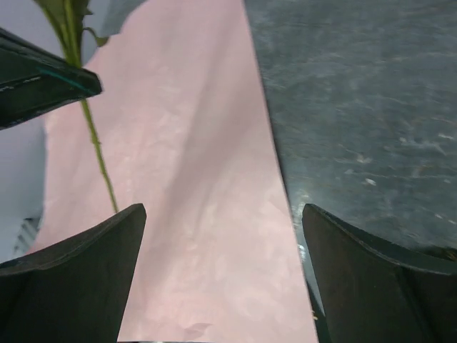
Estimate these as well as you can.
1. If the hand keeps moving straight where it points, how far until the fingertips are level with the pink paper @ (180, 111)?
11.0 inches
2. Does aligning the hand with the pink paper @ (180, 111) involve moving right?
No
